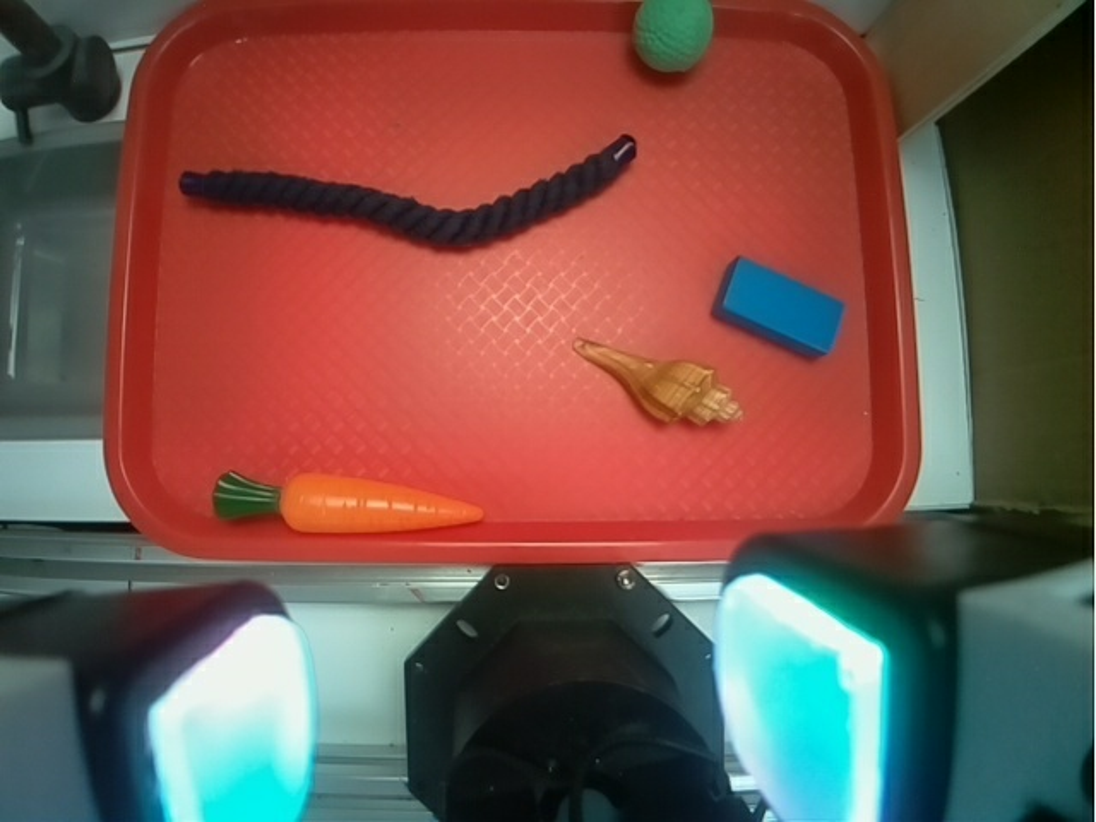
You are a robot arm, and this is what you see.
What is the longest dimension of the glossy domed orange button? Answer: not in this picture
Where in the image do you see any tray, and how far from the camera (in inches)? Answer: [156, 256], 11.2 inches
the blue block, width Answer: 1.3 inches
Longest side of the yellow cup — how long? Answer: not in the image
